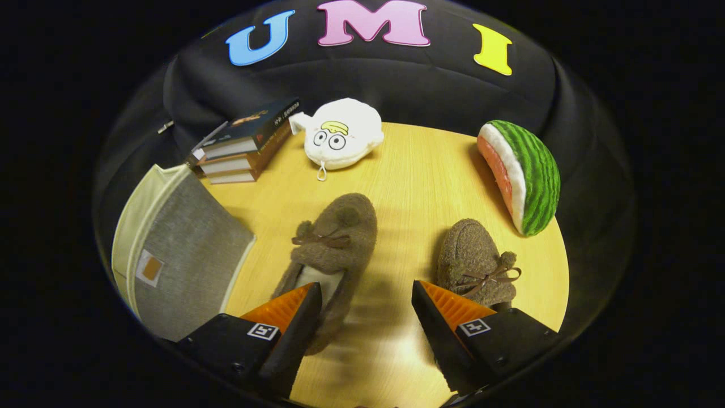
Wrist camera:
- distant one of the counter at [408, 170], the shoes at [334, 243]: counter
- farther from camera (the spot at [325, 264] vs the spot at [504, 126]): spot at [504, 126]
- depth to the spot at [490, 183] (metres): 0.33
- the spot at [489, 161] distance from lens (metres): 0.32
